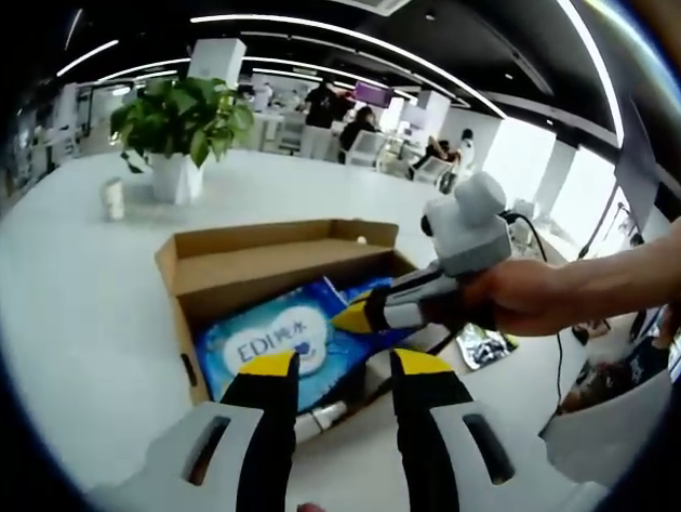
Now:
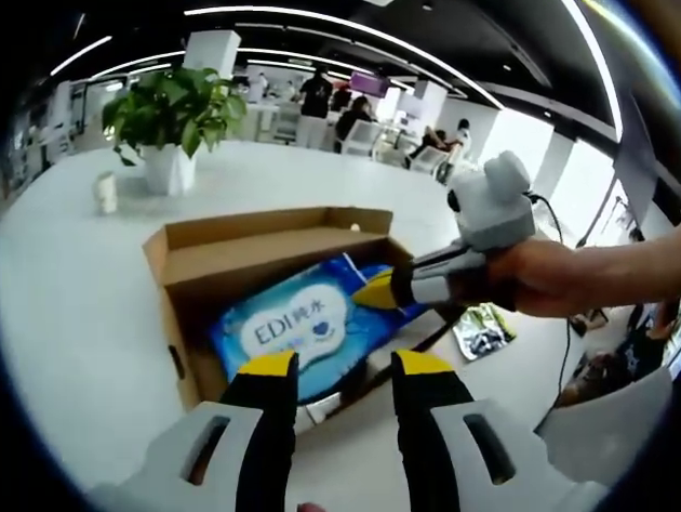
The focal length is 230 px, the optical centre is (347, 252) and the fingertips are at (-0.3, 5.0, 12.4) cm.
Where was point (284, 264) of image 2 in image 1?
[290, 278]
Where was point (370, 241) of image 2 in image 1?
[376, 254]
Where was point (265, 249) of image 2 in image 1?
[273, 261]
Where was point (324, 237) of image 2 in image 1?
[331, 250]
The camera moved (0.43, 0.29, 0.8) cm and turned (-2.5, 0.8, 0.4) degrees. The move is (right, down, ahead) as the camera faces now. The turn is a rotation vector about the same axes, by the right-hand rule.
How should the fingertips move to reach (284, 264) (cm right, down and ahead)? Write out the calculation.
In image 1: (290, 278)
Lens distortion: small
Without the rotation = (290, 278) rotated by (2.5, -0.8, -0.4) degrees = (287, 268)
Disparity in y = 268 − 264 = 4 px, too small to triangulate
Estimated depth ≈ 23.4 cm
Right of the camera = (x − centre x) × depth / focal length = (284 − 347) × 23.4 / 230 = -6.4 cm
Down from the camera = (y − centre y) × depth / focal length = (264 − 252) × 23.4 / 230 = 1.2 cm
Offset = (right, down, depth) − fingertips = (-6.4, 1.2, 23.4) − (-0.3, 5.0, 12.4) = (-6.1, -3.8, 11.0) cm
Between the fingers? no
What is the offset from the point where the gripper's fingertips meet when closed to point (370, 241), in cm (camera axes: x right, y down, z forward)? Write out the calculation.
In image 1: (376, 254)
Lens distortion: small
Without the rotation = (376, 254) rotated by (2.5, -0.8, -0.4) degrees = (373, 244)
Disparity in x = 373 − 370 = 3 px, too small to triangulate
Estimated depth ≈ 30.2 cm
Right of the camera = (x − centre x) × depth / focal length = (370 − 347) × 30.2 / 230 = 3.0 cm
Down from the camera = (y − centre y) × depth / focal length = (241 − 252) × 30.2 / 230 = -1.4 cm
Offset = (right, down, depth) − fingertips = (3.0, -1.4, 30.2) − (-0.3, 5.0, 12.4) = (3.3, -6.4, 17.8) cm
Between the fingers? no
